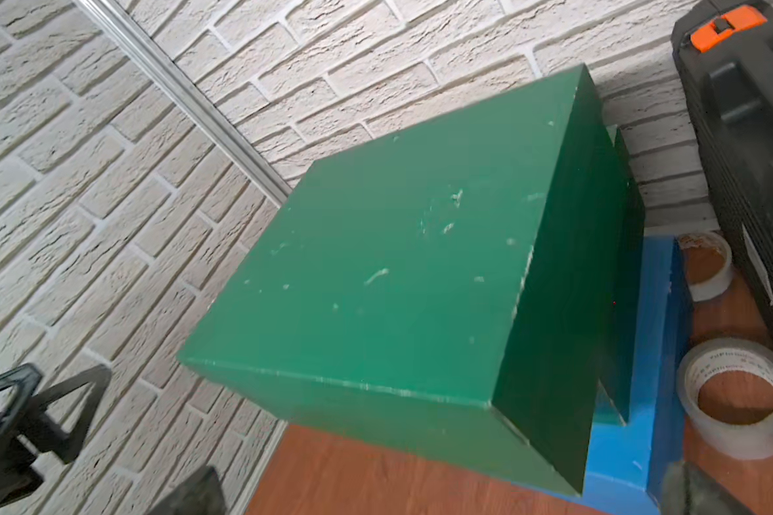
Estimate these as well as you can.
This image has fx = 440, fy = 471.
Prompt: If we drive the gripper forward 30 cm, do the fingertips stop short of the point where they'd be even with the blue box at pixel column 633, row 451? Return a boolean.
Response: false

Prompt: The blue box at pixel column 633, row 451 is the target. Which way does the green shoebox at pixel column 410, row 320 have to move in the image to reach it, right or left?
Response: right

Prompt: Taking the blue box at pixel column 633, row 451 as the starting point, is the green shoebox at pixel column 410, row 320 up or down in the frame?
Response: up

Prompt: If the green shoebox at pixel column 410, row 320 were pushed to the blue box at pixel column 633, row 451, would it move closer to the viewer or farther from the viewer?
Response: farther

